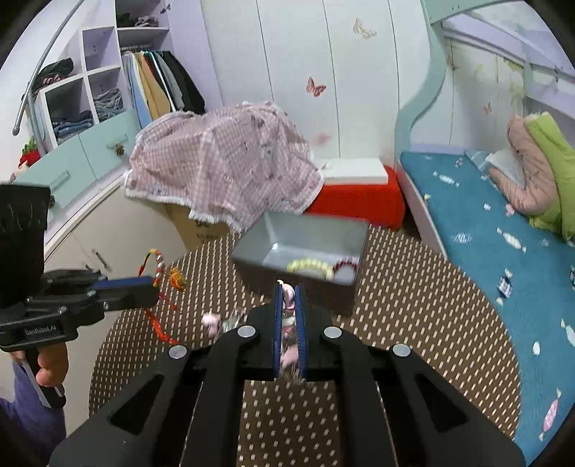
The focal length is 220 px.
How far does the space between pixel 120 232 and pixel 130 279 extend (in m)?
0.87

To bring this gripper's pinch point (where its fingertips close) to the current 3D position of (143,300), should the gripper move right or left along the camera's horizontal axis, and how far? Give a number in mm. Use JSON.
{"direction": "left", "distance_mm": 99}

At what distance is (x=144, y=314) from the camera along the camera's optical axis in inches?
10.71

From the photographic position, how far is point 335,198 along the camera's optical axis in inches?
48.04

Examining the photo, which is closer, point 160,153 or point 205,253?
point 205,253

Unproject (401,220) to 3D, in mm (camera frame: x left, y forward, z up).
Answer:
(-698, 1229, 84)

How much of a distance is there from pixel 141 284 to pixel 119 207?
0.89 meters

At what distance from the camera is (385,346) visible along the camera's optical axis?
0.635 ft

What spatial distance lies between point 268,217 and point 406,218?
1343 mm

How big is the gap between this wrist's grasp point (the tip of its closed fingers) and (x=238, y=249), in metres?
0.14

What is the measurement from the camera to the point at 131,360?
210 mm

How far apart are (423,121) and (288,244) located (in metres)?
1.36

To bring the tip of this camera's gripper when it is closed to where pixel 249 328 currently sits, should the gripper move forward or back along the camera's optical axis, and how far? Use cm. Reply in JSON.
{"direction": "back", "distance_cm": 5.2}

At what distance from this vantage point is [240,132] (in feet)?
2.86

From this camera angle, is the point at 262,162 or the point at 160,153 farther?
the point at 262,162

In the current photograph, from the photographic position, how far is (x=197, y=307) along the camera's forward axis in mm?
276

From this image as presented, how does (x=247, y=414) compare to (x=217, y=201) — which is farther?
(x=217, y=201)

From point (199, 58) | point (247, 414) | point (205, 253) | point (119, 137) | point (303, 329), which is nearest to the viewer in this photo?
point (303, 329)

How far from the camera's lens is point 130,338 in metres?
0.24

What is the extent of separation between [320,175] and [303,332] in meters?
1.20

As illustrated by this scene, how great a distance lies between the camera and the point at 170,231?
1074mm

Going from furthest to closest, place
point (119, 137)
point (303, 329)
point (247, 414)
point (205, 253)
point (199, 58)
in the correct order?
point (199, 58) → point (119, 137) → point (205, 253) → point (247, 414) → point (303, 329)

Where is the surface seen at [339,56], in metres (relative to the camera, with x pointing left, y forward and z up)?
(-0.306, 0.976, 1.047)

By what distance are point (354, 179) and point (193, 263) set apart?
3.427ft

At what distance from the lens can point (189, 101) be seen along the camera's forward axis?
1.08 m

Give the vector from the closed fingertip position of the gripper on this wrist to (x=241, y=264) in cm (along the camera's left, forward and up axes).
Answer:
(5.2, 11.6, 0.1)

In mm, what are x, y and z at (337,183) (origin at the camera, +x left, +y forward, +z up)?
(-282, 1209, 284)
